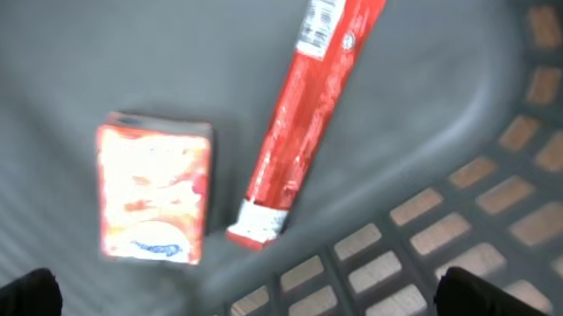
Q: please estimate depth for the spot at 385,33
I need it in inches.
A: 7.7 inches
Q: I need to know if the spot at 389,292 is closer than 10 inches to the camera. Return a boolean.
A: true
Q: Compute the depth of the spot at 545,35 in camera coordinates. I need it in inches.
A: 7.0 inches
Q: What is the distance between the spot at 414,174 and the spot at 389,292, measured point to point (inches)?
A: 2.8 inches
Q: What's the camera's distance to the spot at 136,79 (inches)?
A: 7.6 inches
Q: I want to know how far the spot at 232,292 is from the camera. I need it in inches.
A: 9.2 inches
Q: I want to know how far the spot at 378,169 is from the camera. I need it in inches.
A: 8.8 inches
